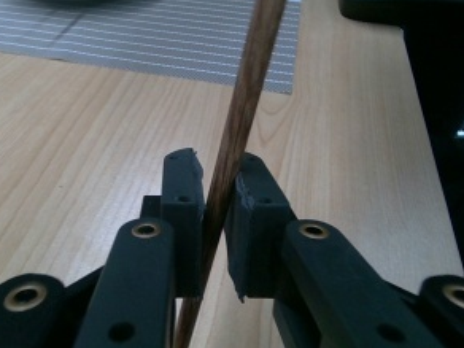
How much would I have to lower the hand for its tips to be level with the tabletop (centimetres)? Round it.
around 6 centimetres

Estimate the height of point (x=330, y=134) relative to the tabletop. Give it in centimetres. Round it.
around 0 centimetres

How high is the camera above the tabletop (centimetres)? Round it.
around 15 centimetres

